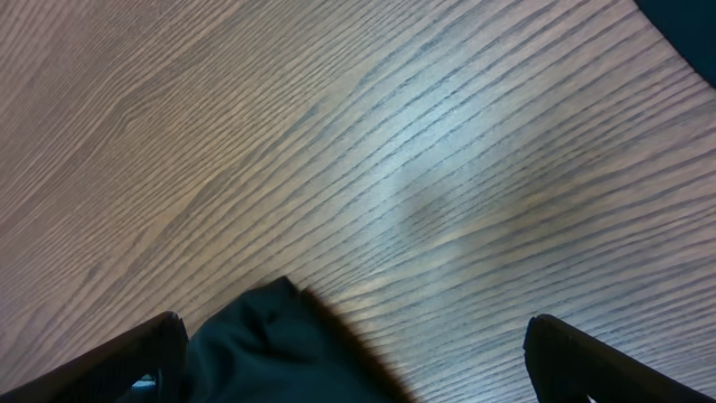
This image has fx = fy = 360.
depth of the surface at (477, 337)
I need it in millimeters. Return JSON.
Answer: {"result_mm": 235}
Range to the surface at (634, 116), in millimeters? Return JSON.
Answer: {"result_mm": 193}
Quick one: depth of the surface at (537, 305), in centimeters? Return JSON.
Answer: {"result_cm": 22.1}
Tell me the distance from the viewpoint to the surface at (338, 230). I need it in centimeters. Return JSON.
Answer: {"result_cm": 25.6}
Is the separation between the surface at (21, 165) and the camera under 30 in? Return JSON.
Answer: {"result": true}
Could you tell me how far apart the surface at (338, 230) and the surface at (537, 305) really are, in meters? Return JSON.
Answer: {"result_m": 0.135}
